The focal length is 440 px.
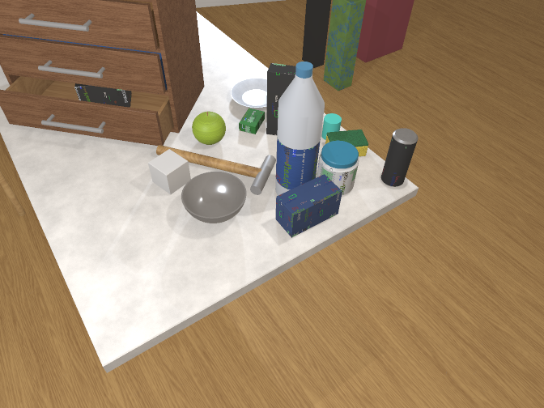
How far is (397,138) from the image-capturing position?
0.935 metres

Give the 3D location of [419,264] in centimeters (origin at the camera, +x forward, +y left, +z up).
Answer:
(189.0, -62.7, -25.6)

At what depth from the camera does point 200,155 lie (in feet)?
3.444

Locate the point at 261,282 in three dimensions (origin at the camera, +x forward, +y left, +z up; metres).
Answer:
(0.870, 0.022, -0.154)

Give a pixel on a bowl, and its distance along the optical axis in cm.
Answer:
(214, 197), 98.6 cm

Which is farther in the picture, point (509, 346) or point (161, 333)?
point (509, 346)

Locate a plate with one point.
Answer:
(250, 92)

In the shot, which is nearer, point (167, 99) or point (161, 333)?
point (161, 333)

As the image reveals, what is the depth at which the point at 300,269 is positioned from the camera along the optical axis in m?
1.859

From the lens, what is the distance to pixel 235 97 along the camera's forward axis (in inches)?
48.43

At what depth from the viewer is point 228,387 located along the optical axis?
60.12 inches

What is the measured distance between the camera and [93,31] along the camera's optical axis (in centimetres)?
96.3

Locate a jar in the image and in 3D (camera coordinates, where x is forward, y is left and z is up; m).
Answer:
[339, 164], at (0.931, -0.141, 0.082)

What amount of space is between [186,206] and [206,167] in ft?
0.542

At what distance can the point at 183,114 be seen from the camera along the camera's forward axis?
1.154 metres

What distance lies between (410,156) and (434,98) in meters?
1.980

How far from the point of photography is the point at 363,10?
2.441 m

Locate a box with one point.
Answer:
(308, 205)

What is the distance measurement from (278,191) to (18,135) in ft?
2.253

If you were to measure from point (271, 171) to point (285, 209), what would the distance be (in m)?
0.190

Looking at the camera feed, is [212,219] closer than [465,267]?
Yes
